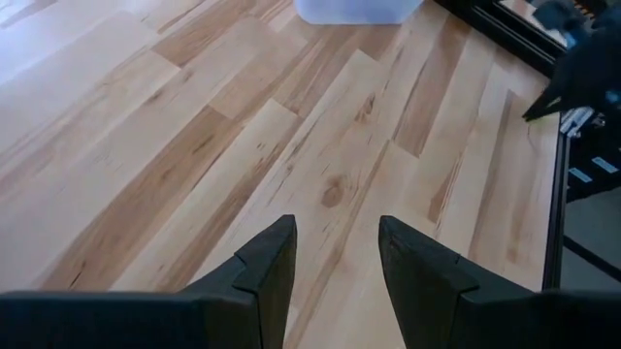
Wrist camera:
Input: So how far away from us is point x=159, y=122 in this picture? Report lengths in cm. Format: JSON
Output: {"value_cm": 28.9}
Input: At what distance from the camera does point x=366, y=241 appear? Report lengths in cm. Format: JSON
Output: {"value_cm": 30.2}
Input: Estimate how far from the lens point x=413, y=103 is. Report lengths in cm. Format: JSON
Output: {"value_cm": 39.9}
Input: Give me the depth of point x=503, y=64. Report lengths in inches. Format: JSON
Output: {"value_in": 19.6}
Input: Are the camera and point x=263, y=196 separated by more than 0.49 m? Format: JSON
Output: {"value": false}
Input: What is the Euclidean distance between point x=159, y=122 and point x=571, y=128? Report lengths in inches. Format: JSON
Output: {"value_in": 22.1}
